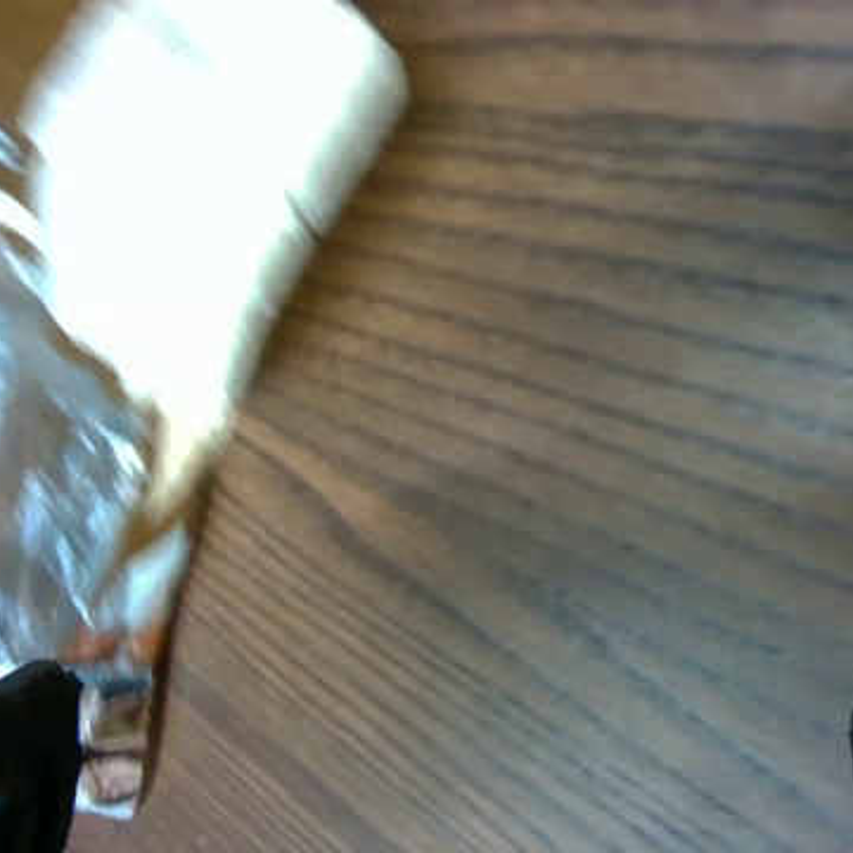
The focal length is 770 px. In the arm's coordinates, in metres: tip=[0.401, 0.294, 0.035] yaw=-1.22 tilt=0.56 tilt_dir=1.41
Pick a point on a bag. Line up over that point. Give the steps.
Bag: pixel (46, 403)
Going straight down, the gripper lands at: (604, 594)
Gap right in the image ≈ -0.110 m
Gap up in the image ≈ 0.029 m
Image right, in the arm's axes = (cos(yaw), sin(yaw)) = (cos(-1.22), sin(-1.22)) = (0.344, -0.939)
Image up, in the arm's axes = (-sin(yaw), cos(yaw)) = (0.939, 0.344)
Move = gap right * image right + gap up * image up = -0.110 * (0.344, -0.939) + 0.029 * (0.939, 0.344) = (-0.011, 0.113) m
New position = tip + move = (0.401, 0.294) + (-0.011, 0.113) = (0.390, 0.407) m
Distance to move = sqrt((-0.011)^2 + 0.113^2) = 0.114 m
Lined up already (within 0.02 m)? 0.114 >= 0.02, so no
